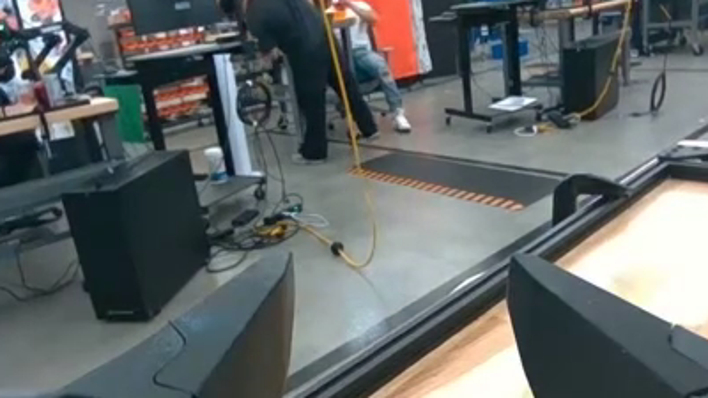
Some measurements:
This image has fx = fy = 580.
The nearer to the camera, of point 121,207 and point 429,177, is point 121,207.
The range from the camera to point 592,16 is 3.69m.
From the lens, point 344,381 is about 0.39m away.
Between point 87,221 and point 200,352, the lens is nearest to point 200,352.
